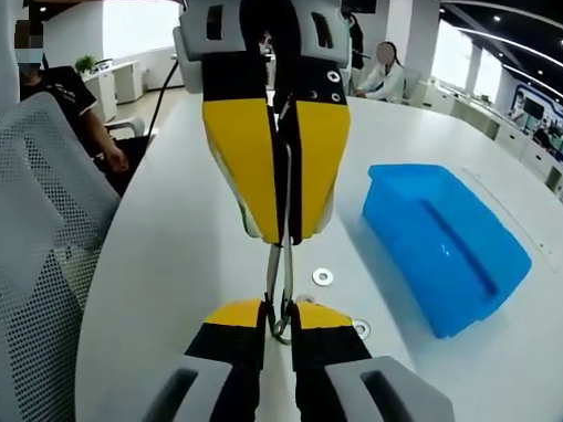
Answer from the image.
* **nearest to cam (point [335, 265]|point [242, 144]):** point [242, 144]
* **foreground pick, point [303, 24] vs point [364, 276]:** point [303, 24]
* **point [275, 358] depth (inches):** 4.9
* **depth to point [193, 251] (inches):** 7.2
